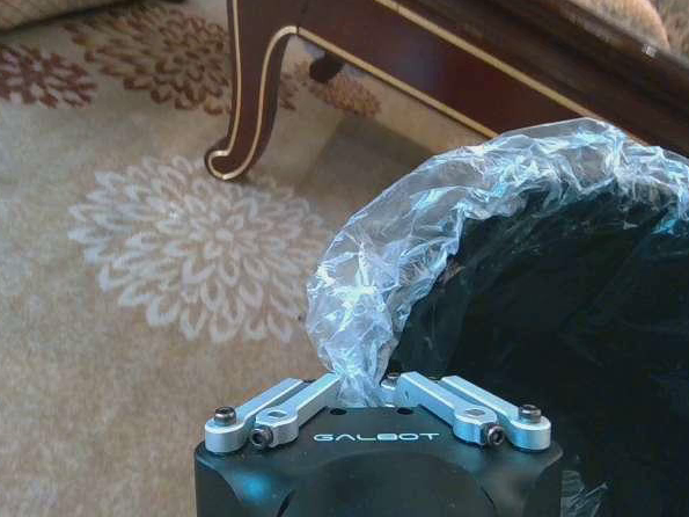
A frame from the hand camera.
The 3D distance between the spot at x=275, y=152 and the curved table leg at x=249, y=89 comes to 0.268 m.
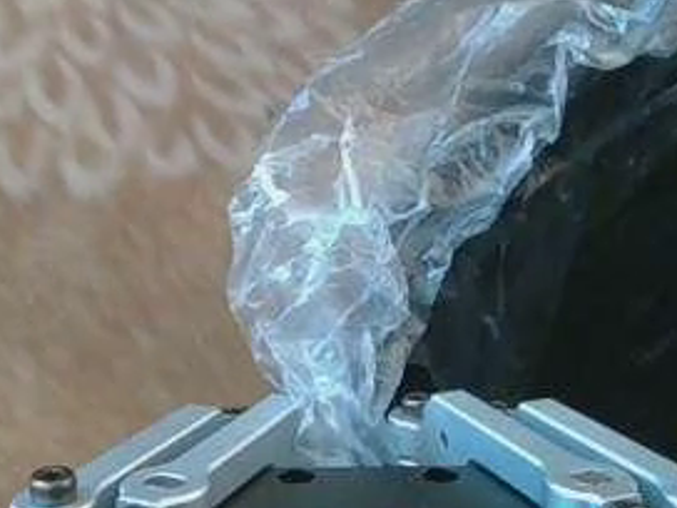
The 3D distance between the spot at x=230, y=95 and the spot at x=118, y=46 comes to 0.083 m.
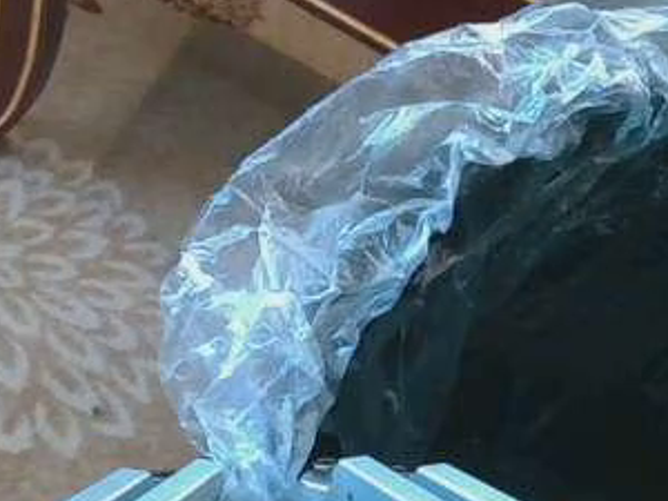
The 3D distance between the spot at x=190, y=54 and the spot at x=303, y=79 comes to 0.219 m.
